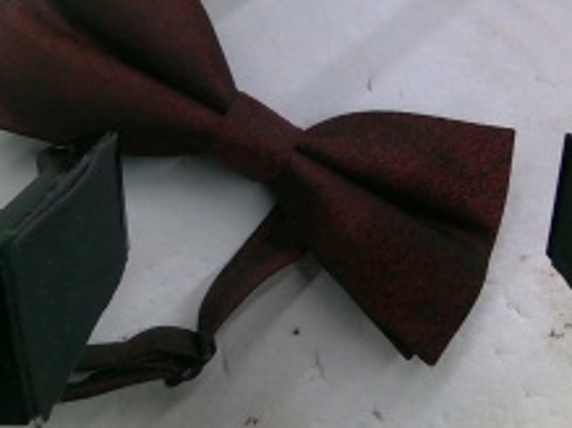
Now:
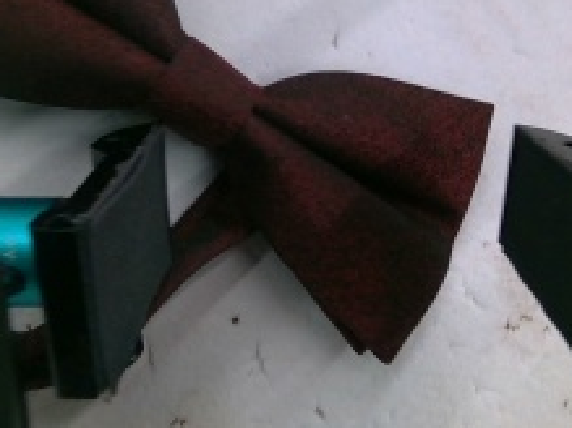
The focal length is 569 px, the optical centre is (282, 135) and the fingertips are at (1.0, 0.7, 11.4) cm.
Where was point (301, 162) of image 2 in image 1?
[339, 189]
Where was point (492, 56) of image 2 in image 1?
[515, 86]
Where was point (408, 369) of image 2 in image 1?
[457, 374]
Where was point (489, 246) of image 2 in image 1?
[528, 260]
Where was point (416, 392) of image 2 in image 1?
[467, 397]
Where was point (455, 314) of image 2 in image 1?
[499, 323]
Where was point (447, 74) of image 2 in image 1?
[474, 105]
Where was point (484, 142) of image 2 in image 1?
[509, 163]
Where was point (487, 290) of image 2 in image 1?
[528, 301]
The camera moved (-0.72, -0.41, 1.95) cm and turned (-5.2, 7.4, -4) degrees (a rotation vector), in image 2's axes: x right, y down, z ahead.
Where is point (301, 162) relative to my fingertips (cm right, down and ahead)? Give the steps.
Same point in image 1: (339, 189)
Lens distortion: small
Corrected for the turn = (339, 189) rotated by (5.2, -7.4, 4) degrees = (263, 138)
Disparity in x = 263 - 301 = -38 px
Pixels from centre = 263 - 282 = -19 px
Depth = (focal length * move right - pixels from centre * move ahead) / disparity = (569 * (-0.72) - (-19) * 1.95) / (-38) = (-409.68 - (-37.05)) / (-38) = -372.63 / (-38) = 9.8 cm
Right of the camera = (x - centre x) * depth / focal length = (301 - 282) * 9.8 / 569 = 0.3 cm
Down from the camera = (y - centre y) * depth / focal length = (162 - 135) * 9.8 / 569 = 0.5 cm
From the fingertips = (right, down, depth) - fingertips = (0.3, 0.5, 9.8) - (1.0, 0.7, 11.4) = (-0.7, -0.2, -1.6) cm
Between the fingers? yes
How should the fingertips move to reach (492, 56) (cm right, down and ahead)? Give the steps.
Same point in image 1: (515, 86)
Lens distortion: small
Corrected for the turn = (515, 86) rotated by (5.2, -7.4, 4) degrees = (439, 50)
Disparity in x = 439 - 492 = -53 px
Pixels from centre = 439 - 282 = 157 px
Depth = (focal length * move right - pixels from centre * move ahead) / disparity = (569 * (-0.72) - 157 * 1.95) / (-53) = (-409.68 - 306.15) / (-53) = -715.83 / (-53) = 13.5 cm
Right of the camera = (x - centre x) * depth / focal length = (492 - 282) * 13.5 / 569 = 5.0 cm
Down from the camera = (y - centre y) * depth / focal length = (56 - 135) * 13.5 / 569 = -1.9 cm
From the fingertips = (right, down, depth) - fingertips = (5.0, -1.9, 13.5) - (1.0, 0.7, 11.4) = (4.0, -2.6, 2.1) cm
Between the fingers? no
